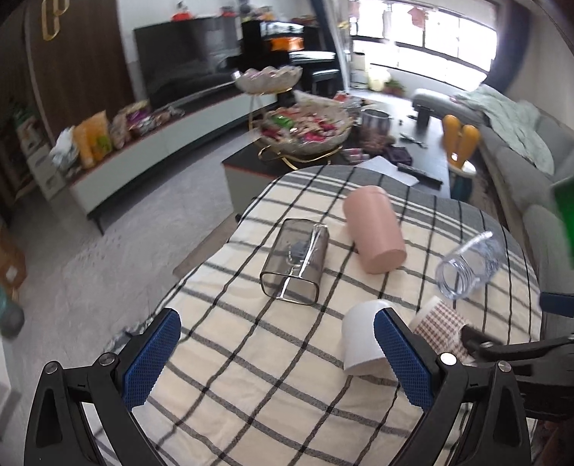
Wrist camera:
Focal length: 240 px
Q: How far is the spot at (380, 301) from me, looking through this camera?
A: Close to 208 millimetres.
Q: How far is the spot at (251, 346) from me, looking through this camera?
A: Close to 235 millimetres.
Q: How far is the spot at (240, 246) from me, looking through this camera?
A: Close to 340 millimetres.
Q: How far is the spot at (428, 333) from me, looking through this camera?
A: Close to 196 millimetres.
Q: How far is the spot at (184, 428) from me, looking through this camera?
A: Close to 161 millimetres.
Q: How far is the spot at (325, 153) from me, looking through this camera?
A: Close to 602 millimetres.
